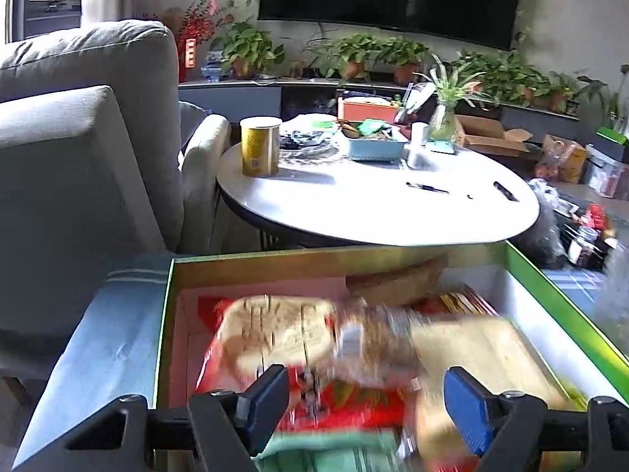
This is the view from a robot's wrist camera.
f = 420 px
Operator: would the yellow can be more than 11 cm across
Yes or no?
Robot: no
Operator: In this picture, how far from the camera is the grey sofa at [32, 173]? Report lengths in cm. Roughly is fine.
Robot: ~30 cm
